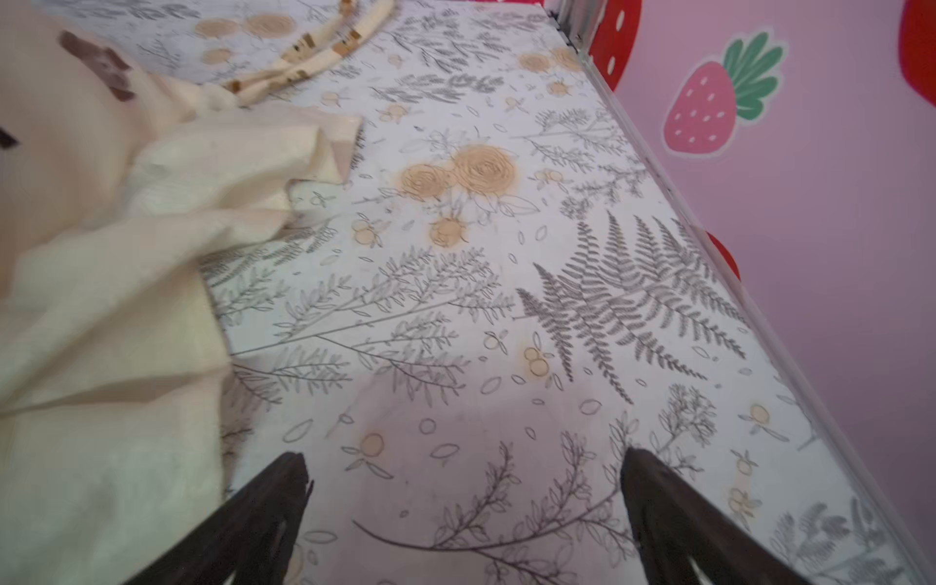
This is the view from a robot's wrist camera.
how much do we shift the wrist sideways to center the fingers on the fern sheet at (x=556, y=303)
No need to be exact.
5 cm right.
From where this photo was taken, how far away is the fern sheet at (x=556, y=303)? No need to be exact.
~17 cm.
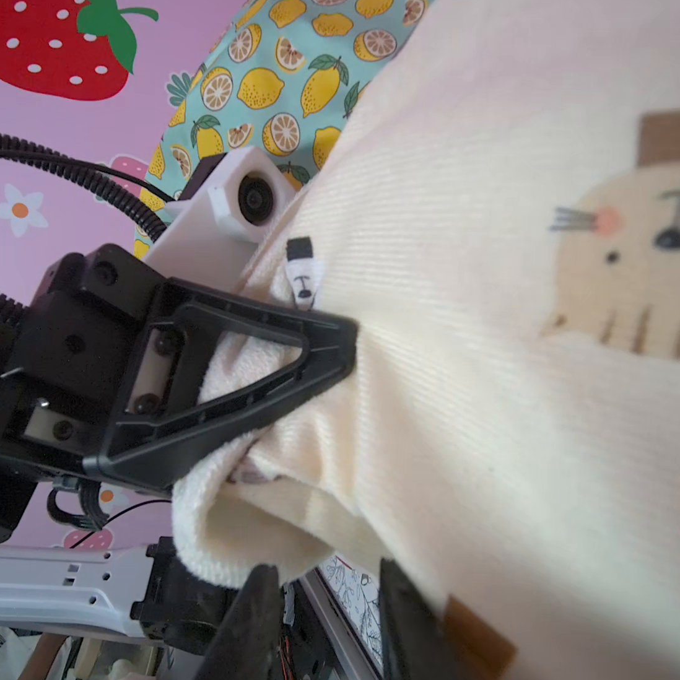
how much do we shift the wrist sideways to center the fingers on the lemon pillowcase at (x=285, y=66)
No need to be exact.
3 cm left.
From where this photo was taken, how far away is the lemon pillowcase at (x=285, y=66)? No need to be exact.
~25 cm.
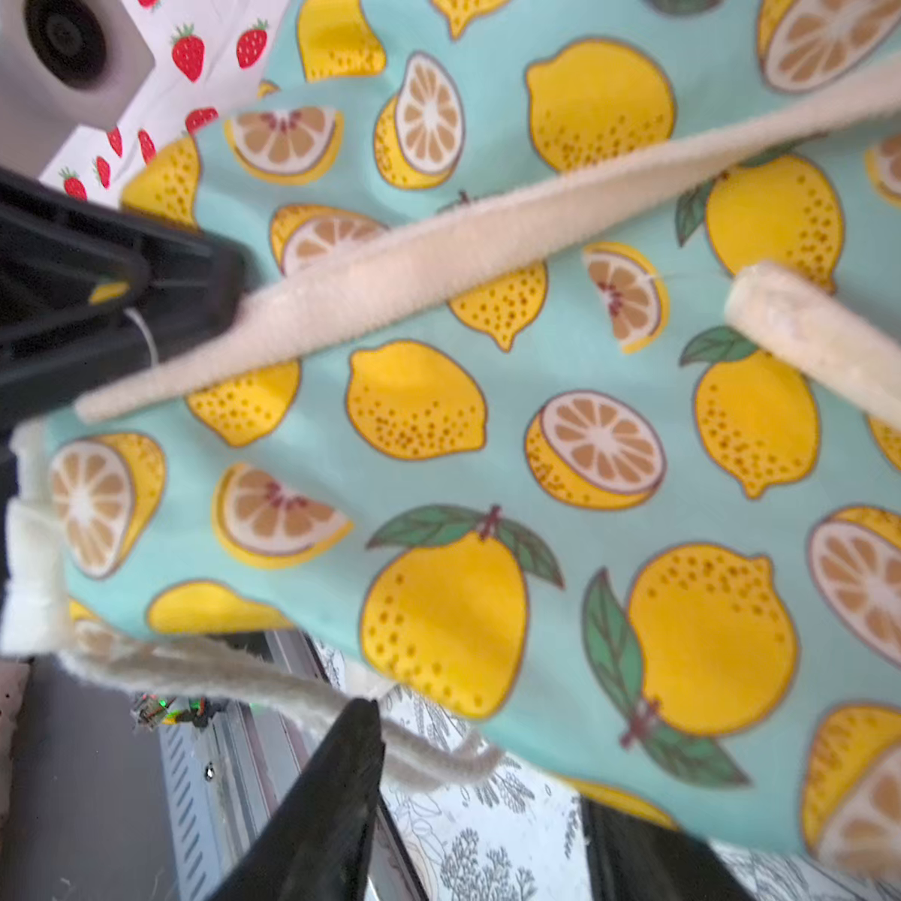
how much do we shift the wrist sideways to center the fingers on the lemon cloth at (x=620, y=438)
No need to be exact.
2 cm right.
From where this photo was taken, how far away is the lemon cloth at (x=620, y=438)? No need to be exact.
~8 cm.
